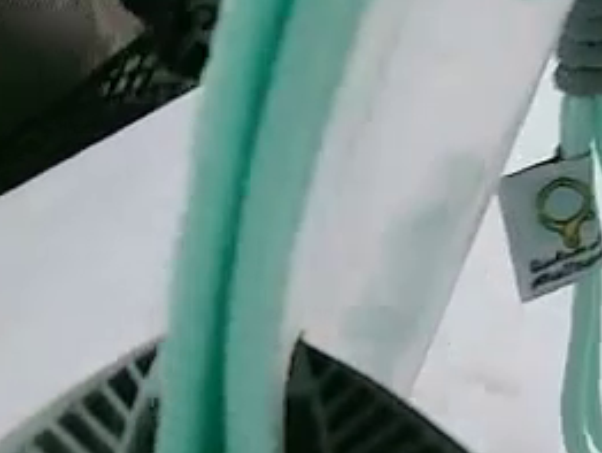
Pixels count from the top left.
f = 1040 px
**Say whether the spot at [279, 113] sits closer to the lens than the spot at [548, 431] does.**
Yes.

**How far away from the viewer does the spot at [309, 433] sit? Round it. Use a full sentence.**
The spot at [309, 433] lies at roughly 11 centimetres from the camera.

**Is the gap between the camera and the spot at [286, 24] smaller than 4.8 centimetres?**
No.

**Say which is nearer to the lens: the spot at [529, 334] or the spot at [97, 449]. Use a full sentence.**
Measured from the camera, the closer of the spot at [529, 334] and the spot at [97, 449] is the spot at [97, 449].

**In this picture, how far from the camera is the spot at [442, 382]? Round it. Use a full sentence.**
The estimated depth of the spot at [442, 382] from the camera is 39 centimetres.

